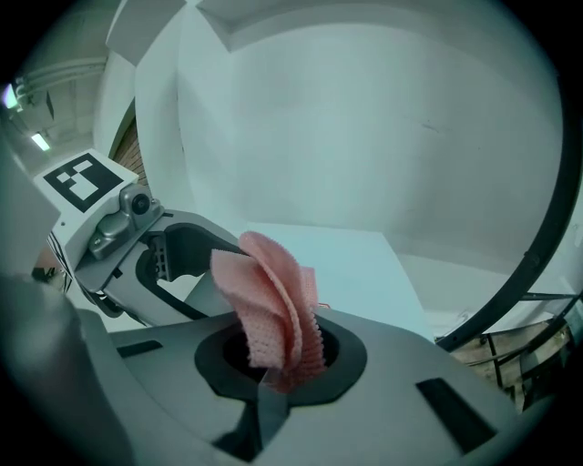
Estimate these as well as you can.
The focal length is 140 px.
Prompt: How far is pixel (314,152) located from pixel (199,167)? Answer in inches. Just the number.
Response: 16.4

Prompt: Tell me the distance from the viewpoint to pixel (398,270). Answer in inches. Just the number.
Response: 5.6

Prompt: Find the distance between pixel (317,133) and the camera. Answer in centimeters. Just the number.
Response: 30.6

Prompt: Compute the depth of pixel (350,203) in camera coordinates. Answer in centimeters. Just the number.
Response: 37.2

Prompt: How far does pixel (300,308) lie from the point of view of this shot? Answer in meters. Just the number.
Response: 0.078

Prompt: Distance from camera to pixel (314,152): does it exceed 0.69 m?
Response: no

